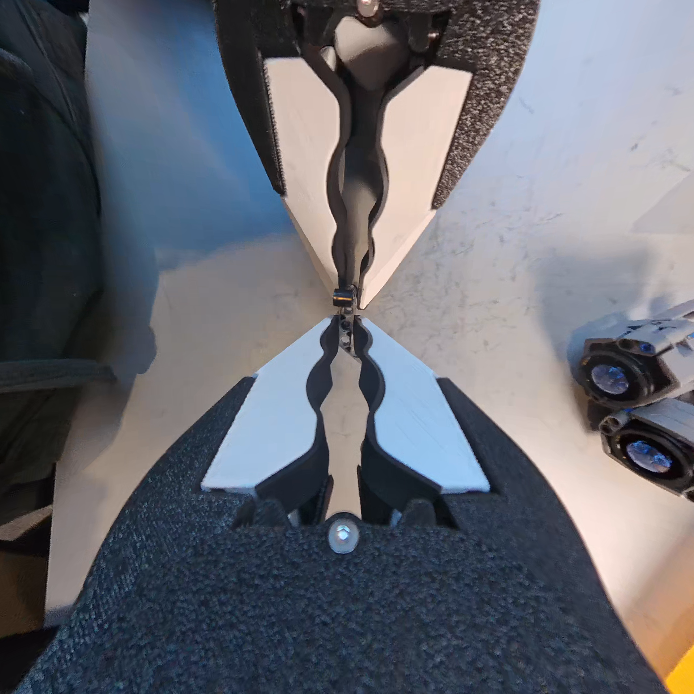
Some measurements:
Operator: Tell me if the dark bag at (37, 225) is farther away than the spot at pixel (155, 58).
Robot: Nope
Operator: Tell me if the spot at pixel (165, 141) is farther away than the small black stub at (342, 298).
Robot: Yep
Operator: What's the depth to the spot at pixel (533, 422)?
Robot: Roughly 176 millimetres from the viewpoint.
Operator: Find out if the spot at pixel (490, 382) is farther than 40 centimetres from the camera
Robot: Nope
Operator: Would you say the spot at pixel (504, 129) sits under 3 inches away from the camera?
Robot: Nope
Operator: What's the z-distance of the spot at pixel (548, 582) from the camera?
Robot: Approximately 49 millimetres.
